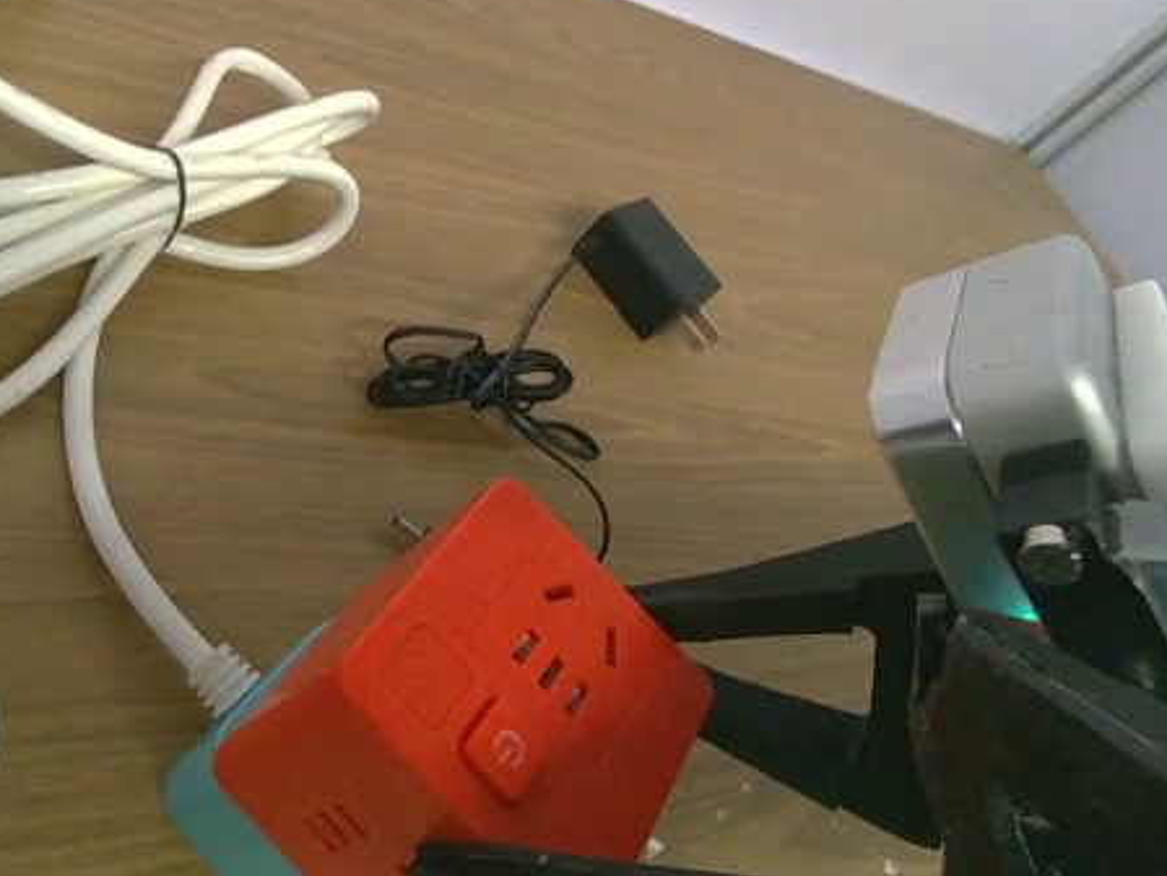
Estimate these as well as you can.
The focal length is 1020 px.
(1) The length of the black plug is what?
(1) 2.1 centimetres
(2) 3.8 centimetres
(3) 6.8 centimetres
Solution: 3
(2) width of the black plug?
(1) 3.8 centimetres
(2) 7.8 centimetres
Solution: 1
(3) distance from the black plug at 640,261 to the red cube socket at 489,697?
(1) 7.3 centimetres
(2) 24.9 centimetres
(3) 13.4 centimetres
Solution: 2
